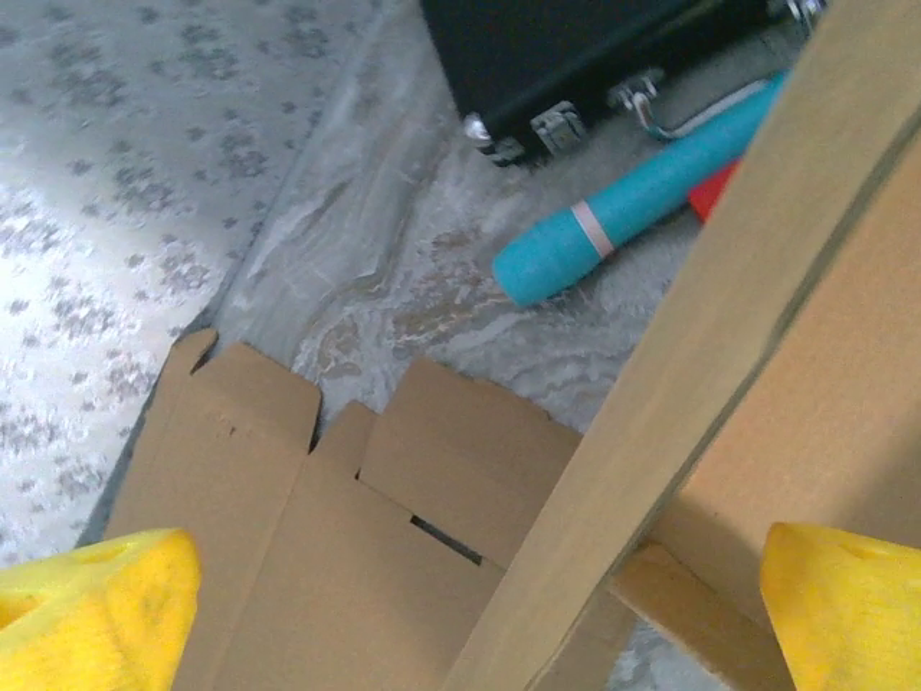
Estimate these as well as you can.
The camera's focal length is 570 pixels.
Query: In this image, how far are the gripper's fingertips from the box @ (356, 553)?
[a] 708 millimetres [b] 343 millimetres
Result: b
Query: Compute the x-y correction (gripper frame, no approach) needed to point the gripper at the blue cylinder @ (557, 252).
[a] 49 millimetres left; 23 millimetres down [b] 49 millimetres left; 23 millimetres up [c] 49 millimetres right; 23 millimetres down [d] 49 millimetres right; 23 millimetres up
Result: c
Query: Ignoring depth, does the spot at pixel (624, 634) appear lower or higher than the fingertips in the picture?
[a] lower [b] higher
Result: a
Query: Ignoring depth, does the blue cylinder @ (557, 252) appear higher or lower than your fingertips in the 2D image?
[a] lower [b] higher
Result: b
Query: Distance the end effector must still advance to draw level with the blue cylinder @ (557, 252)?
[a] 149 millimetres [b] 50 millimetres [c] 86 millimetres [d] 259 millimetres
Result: d
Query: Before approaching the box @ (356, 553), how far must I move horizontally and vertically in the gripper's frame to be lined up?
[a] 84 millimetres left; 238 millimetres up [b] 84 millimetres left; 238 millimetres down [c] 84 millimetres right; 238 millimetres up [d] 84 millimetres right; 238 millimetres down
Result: b
